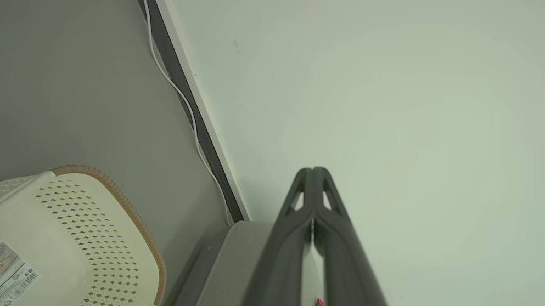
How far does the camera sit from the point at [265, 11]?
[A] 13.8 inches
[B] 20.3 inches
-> B
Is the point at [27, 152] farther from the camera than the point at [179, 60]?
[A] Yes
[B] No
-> B
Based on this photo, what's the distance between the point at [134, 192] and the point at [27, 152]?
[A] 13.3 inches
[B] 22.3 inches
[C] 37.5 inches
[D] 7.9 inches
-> D
